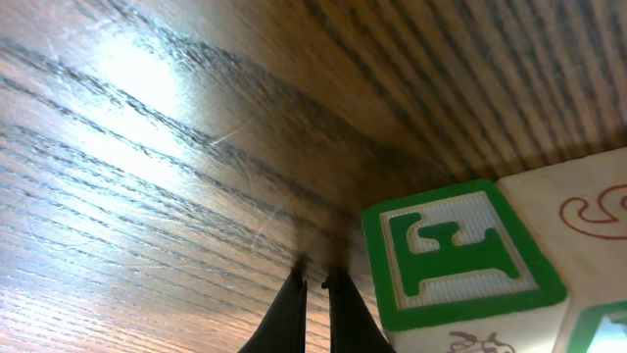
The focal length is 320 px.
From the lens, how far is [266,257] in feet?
0.287

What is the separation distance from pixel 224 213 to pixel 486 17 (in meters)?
0.065

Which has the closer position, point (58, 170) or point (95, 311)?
point (58, 170)

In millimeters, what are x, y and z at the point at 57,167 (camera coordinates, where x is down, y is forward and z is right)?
(-2, 66, -54)

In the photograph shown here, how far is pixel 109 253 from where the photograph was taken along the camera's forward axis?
85mm

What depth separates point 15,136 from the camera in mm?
61

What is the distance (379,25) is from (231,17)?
0.023 meters

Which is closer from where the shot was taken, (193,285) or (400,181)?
(400,181)

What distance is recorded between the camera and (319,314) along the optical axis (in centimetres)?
10.9

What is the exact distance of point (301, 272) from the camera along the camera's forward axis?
0.093 metres

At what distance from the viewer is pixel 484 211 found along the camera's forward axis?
65 millimetres

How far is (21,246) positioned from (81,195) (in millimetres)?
30

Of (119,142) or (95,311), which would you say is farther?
(95,311)

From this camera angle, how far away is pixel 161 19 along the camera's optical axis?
48mm

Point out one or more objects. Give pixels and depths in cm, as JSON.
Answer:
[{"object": "brown wooden table", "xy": [147, 148], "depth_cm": 6.4}]

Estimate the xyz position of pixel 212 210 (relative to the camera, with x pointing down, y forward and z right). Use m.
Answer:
(0.008, 0.075, -0.024)

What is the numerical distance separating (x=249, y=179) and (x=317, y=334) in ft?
0.259

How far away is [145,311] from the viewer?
0.106 metres
